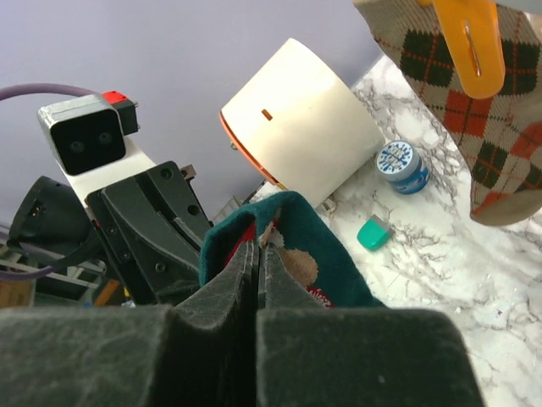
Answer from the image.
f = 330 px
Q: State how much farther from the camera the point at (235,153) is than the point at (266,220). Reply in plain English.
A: Relative to the camera, the point at (235,153) is deeper than the point at (266,220) by 65 centimeters.
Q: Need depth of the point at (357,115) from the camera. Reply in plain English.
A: The scene depth at the point at (357,115) is 48 centimeters.
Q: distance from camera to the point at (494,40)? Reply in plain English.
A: The point at (494,40) sits 12 centimeters from the camera.
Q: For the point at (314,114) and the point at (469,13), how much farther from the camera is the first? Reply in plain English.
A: Behind the point at (469,13), at a greater camera distance, sits the point at (314,114), by 36 centimeters.
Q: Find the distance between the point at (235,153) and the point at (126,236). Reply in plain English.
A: The real-world distance between the point at (235,153) and the point at (126,236) is approximately 60 centimeters.
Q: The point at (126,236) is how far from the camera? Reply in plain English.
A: In this image, the depth of the point at (126,236) is roughly 21 centimeters.
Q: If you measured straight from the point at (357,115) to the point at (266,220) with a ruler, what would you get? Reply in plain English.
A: The straight-line distance between the point at (357,115) and the point at (266,220) is 39 centimeters.
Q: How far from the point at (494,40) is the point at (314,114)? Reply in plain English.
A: Measured point to point, the point at (314,114) and the point at (494,40) are 37 centimeters apart.
